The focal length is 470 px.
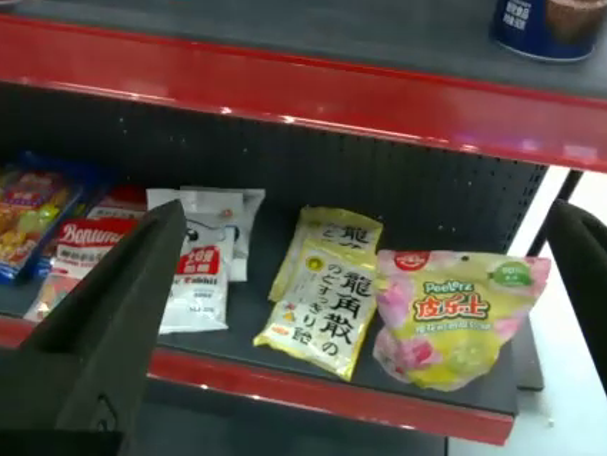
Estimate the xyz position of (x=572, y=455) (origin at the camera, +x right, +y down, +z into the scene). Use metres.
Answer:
(0.584, 0.494, 0.983)

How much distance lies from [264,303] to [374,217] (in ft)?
0.779

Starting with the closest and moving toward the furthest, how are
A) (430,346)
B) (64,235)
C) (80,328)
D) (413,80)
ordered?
(80,328), (413,80), (430,346), (64,235)

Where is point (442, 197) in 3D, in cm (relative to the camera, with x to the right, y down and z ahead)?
(21.6, -4.6, 71.9)

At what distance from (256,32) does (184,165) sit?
1.704 ft

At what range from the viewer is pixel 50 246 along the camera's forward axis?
0.712 meters

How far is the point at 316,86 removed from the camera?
27.4 cm

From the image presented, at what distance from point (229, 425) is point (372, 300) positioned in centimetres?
47.8

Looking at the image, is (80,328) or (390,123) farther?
(390,123)

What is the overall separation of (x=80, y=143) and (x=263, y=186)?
0.312 meters

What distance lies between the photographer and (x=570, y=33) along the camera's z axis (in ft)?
0.862

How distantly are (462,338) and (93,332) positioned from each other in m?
0.499

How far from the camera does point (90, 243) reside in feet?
2.233

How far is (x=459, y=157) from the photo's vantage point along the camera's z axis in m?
0.667

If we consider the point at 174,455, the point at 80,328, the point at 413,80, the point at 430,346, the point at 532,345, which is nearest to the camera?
the point at 80,328

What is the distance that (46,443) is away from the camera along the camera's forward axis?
0.208 ft

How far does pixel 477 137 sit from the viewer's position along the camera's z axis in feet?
0.880

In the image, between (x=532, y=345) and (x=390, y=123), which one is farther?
(x=532, y=345)

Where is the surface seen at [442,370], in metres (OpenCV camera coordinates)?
(0.165, 0.170, 0.548)

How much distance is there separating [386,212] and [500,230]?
0.607ft

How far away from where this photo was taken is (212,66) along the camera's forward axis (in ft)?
0.920

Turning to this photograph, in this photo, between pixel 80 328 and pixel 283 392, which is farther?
pixel 283 392

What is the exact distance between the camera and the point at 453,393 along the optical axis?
0.572 metres
